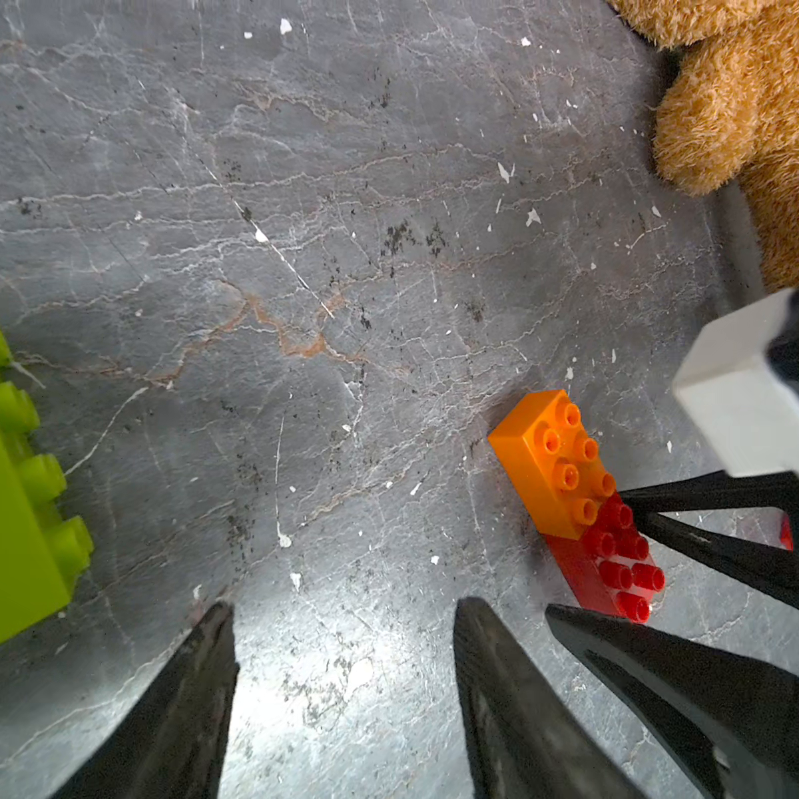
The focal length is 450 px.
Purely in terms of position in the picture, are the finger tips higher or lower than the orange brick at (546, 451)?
lower

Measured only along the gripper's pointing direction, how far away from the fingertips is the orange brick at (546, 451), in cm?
8 cm

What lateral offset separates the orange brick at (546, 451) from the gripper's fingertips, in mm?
77 mm to the right

